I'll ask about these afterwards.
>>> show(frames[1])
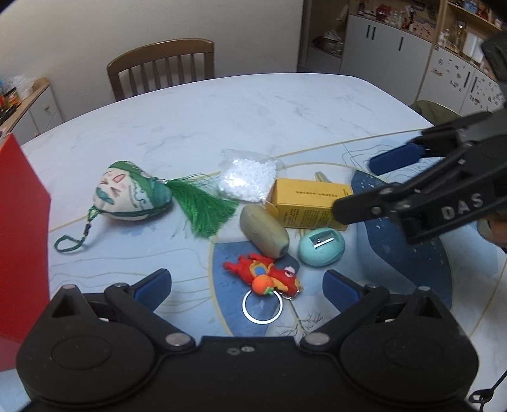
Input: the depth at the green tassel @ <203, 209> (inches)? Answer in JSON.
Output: {"value_in": 8.2}
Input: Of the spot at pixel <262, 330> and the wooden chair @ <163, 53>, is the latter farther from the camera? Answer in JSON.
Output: {"value": true}
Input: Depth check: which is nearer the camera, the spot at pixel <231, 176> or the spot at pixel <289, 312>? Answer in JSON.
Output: {"value": "spot at pixel <289, 312>"}
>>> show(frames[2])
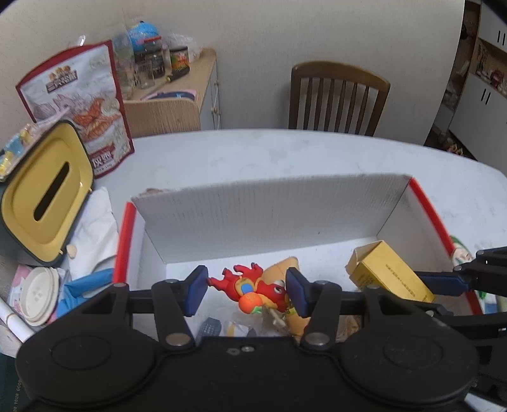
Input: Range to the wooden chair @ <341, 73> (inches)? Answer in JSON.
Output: {"value_in": 30.6}
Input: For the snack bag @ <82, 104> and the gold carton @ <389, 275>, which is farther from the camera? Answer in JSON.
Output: {"value": "snack bag"}
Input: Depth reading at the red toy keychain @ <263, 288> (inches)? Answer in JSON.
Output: {"value_in": 5.7}
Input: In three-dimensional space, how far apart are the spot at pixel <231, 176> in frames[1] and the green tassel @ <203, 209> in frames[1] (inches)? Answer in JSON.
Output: {"value_in": 1.8}
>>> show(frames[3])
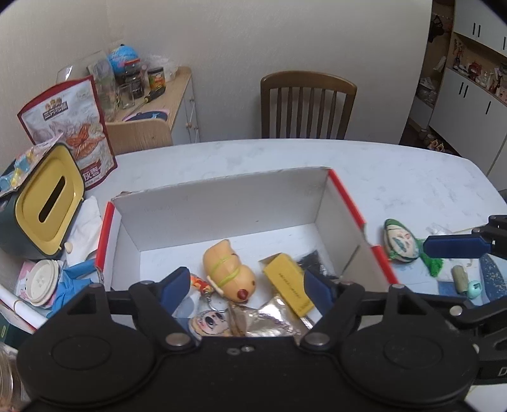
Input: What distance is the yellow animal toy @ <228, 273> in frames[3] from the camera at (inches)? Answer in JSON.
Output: {"value_in": 10.1}
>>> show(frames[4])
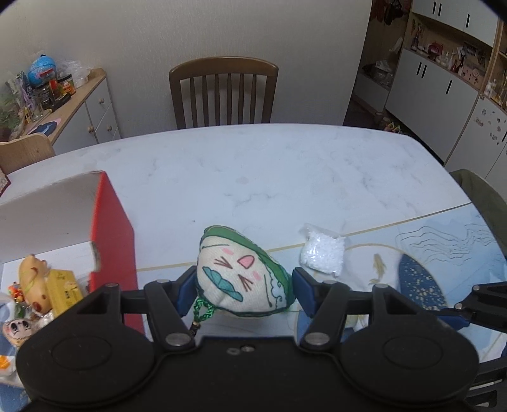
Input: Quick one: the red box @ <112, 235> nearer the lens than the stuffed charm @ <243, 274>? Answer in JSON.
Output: {"value": false}
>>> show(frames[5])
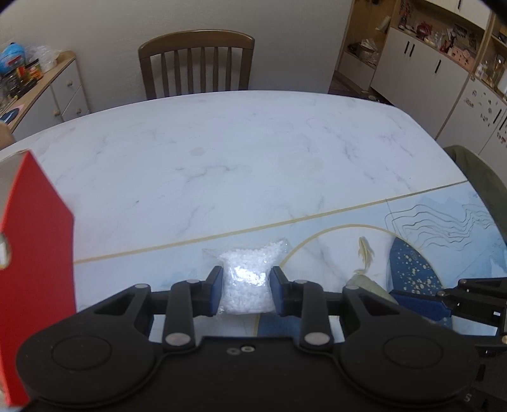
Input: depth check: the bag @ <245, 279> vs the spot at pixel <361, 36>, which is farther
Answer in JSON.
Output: {"value": "spot at pixel <361, 36>"}
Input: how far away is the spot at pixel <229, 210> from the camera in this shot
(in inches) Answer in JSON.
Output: {"value_in": 9.8}
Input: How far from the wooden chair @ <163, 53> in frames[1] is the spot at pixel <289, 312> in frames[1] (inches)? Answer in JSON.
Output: {"value_in": 39.3}
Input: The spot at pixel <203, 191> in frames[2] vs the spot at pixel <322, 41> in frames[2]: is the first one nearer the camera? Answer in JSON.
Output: {"value": true}
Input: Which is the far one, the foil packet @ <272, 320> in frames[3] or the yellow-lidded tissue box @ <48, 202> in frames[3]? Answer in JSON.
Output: {"value": "yellow-lidded tissue box"}
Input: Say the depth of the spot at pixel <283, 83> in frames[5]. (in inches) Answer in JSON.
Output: {"value_in": 42.2}
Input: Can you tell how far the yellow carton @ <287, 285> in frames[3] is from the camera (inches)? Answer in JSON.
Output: {"value_in": 9.5}
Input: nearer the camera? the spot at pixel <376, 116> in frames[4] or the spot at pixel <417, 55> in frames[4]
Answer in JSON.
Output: {"value": "spot at pixel <417, 55> in frames[4]"}
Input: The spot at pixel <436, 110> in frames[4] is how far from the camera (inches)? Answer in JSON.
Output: {"value_in": 57.3}
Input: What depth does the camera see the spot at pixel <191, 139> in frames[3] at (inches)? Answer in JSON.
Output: {"value_in": 34.7}
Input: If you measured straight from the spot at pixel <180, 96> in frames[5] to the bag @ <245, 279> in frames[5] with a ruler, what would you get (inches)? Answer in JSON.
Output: {"value_in": 14.5}
